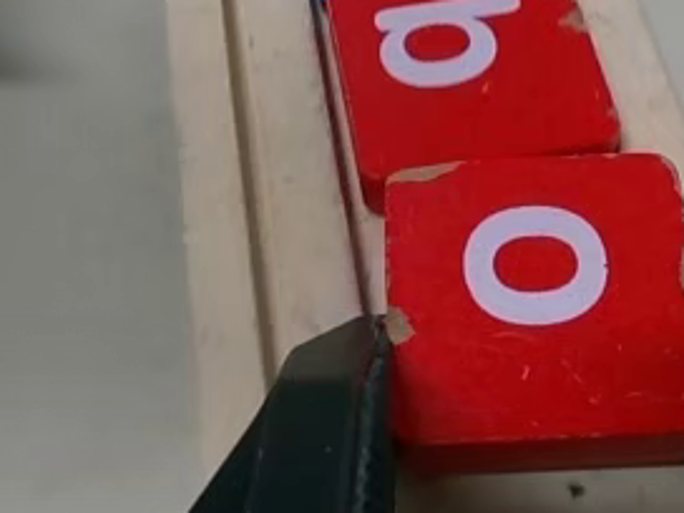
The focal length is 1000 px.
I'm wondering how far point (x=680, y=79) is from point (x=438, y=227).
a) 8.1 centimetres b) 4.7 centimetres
b

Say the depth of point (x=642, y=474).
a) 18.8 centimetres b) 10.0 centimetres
b

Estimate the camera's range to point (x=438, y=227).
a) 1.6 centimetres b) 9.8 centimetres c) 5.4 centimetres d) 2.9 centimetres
b

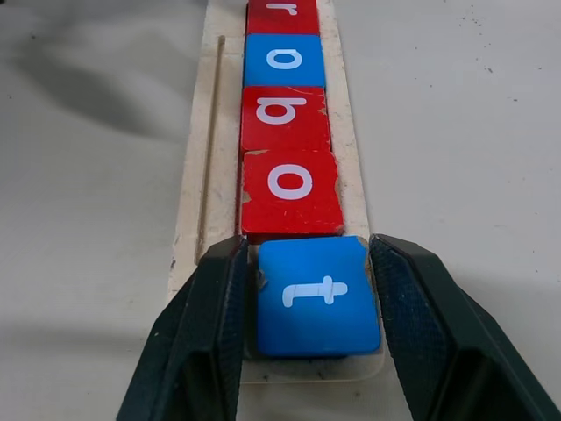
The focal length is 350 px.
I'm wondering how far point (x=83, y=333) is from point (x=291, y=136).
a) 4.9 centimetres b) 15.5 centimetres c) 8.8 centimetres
c

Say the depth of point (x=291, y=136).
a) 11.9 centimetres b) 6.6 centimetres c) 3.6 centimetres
a

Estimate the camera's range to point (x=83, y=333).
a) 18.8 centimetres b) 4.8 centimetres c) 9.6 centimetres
c

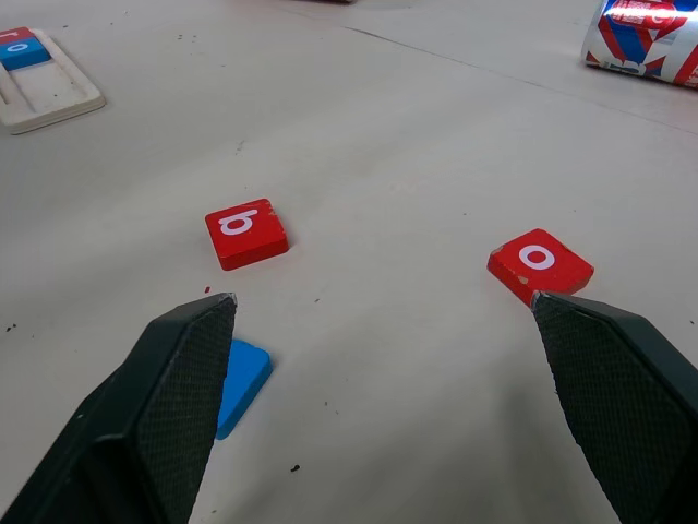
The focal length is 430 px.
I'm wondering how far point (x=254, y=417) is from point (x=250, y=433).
0.5 centimetres

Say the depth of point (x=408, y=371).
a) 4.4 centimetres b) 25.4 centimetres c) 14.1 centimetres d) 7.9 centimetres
c

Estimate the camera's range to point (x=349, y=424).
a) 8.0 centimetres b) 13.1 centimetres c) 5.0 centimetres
b

